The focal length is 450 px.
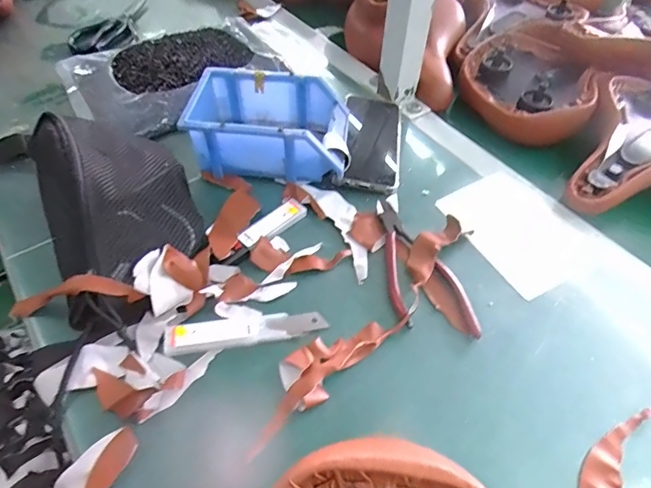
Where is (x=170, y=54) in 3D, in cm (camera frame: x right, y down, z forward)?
(-23.0, -28.2, 67.1)

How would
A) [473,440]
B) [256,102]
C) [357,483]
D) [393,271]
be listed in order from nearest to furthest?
[357,483], [473,440], [393,271], [256,102]

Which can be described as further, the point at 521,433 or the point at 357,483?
the point at 521,433

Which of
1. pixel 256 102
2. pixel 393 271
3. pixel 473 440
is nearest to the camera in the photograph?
pixel 473 440

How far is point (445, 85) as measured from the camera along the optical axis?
2.110 ft

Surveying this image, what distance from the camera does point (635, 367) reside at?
0.40 meters

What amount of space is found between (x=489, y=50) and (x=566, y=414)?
0.52 meters

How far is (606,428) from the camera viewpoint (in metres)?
0.37

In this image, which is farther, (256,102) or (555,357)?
(256,102)

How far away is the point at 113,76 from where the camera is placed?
0.66 metres

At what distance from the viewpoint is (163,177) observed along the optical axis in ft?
1.55

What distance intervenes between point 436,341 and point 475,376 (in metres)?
0.04

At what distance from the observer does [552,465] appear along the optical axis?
34.8 cm

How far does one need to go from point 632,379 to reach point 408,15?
0.46m

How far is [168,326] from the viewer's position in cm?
40.1

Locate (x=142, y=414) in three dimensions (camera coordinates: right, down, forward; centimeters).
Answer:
(-14.6, 13.5, 35.8)

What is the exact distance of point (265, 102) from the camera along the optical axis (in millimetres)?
583

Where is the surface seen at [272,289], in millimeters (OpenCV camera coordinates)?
(-52, 45, 439)

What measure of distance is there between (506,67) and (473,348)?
43.7 centimetres

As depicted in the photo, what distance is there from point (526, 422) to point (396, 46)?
0.46 m

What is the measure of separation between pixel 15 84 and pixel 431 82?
612mm

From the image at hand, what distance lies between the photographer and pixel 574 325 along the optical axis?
1.391ft

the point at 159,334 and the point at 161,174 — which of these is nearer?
the point at 159,334
